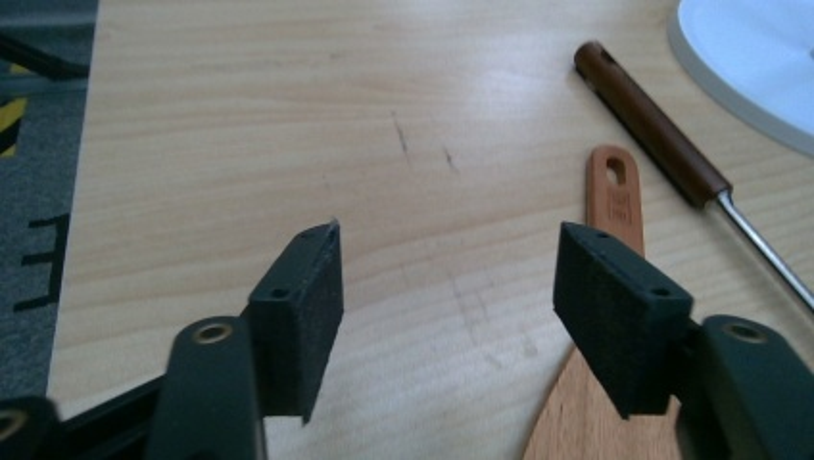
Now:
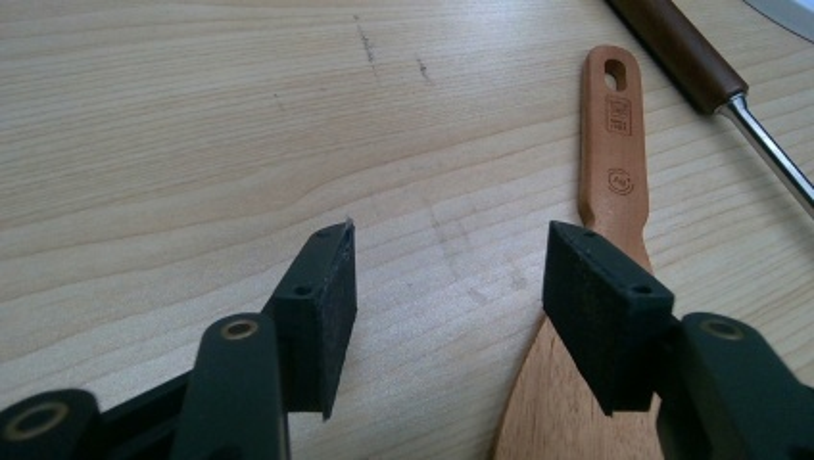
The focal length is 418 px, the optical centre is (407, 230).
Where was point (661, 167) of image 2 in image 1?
[659, 253]
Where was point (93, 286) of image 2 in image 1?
[160, 334]
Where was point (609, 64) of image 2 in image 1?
[611, 161]
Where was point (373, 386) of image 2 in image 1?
[399, 439]
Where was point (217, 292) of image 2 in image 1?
hidden
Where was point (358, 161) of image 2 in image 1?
[391, 236]
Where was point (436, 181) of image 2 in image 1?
[459, 256]
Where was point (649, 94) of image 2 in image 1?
[646, 188]
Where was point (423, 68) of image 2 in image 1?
[449, 158]
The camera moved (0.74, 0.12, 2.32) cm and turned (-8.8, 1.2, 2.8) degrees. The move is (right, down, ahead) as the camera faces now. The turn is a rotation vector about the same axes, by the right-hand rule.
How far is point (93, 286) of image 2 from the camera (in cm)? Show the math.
Same point in image 1: (160, 334)
Lens distortion: small
Corrected for the turn = (160, 334) rotated by (8.8, -1.2, -2.8) degrees = (159, 281)
Shift in x = 159 − 93 = 66 px
Pixels from centre = 159 − 407 = -248 px
Depth = (focal length × move right − pixels from centre × move ahead) ÷ shift = (418 × 0.74 − (-248) × 2.32) ÷ 66 = (309.32 − (-575.36)) ÷ 66 = 884.68 ÷ 66 = 13.4 cm
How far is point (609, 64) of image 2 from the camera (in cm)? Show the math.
Same point in image 1: (611, 161)
Lens distortion: small
Corrected for the turn = (611, 161) rotated by (8.8, -1.2, -2.8) degrees = (603, 84)
Shift in y = 84 − 64 = 20 px
Pixels from centre = 84 − 230 = -146 px
Depth = (focal length × move down − pixels from centre × move ahead) ÷ shift = (418 × 0.12 − (-146) × 2.32) ÷ 20 = (50.16 − (-338.72)) ÷ 20 = 388.88 ÷ 20 = 19.4 cm
